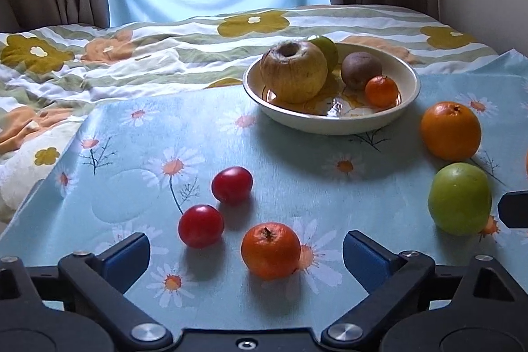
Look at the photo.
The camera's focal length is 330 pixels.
Input: The small tangerine is fixed in place; which horizontal direction should the daisy-print cloth @ (145, 164) be shifted to reach it?
Output: right
Input: Take the small tangerine as the reference point: in the frame, is the daisy-print cloth @ (145, 164) up or down from it?
Output: up
Input: Is the width of the small tangerine larger than 1.7 cm?
Output: yes
Input: would the small tangerine travel farther from the camera or closer to it on its way to the daisy-print cloth @ (145, 164)?
Output: farther
